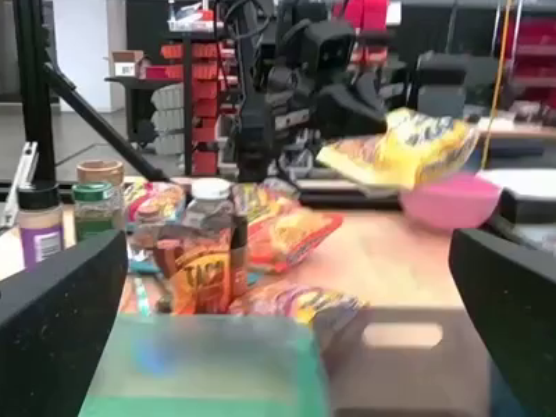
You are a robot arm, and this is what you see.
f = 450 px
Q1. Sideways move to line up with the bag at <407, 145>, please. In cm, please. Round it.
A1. right by 13 centimetres

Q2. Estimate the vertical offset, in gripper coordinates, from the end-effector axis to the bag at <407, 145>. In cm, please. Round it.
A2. down by 6 centimetres

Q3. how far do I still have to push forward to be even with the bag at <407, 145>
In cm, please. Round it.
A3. around 27 centimetres

